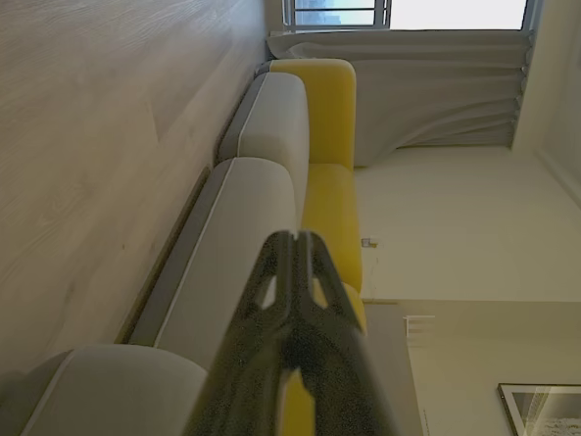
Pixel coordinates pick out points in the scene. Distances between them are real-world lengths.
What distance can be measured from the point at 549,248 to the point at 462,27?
190.1 centimetres

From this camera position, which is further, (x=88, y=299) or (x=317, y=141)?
(x=317, y=141)

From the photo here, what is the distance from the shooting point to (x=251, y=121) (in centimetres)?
217.3

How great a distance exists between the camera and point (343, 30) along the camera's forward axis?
3553mm

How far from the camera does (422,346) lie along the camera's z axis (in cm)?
267.1

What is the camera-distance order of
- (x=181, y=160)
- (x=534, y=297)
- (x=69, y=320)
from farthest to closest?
1. (x=534, y=297)
2. (x=181, y=160)
3. (x=69, y=320)

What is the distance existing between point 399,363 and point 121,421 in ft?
5.781

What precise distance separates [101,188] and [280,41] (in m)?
2.762

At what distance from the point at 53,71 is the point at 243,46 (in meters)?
1.929

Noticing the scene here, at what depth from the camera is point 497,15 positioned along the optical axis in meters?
3.659

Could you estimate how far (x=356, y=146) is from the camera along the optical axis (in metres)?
3.843

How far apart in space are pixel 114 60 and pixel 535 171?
360.2cm

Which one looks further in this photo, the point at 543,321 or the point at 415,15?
the point at 415,15

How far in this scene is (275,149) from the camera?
201.0 cm

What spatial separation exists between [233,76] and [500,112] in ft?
8.112

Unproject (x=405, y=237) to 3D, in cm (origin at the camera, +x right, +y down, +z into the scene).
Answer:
(71.8, 11.9, 301.2)

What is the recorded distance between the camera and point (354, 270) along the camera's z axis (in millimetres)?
2294

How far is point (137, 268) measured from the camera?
1.272 metres

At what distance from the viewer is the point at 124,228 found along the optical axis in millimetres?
1196

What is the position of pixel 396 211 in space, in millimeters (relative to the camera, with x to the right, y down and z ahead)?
(720, -52, 3267)

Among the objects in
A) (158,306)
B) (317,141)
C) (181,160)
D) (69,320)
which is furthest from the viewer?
(317,141)

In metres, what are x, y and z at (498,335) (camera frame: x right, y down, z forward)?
(1.157, 0.655, 2.672)
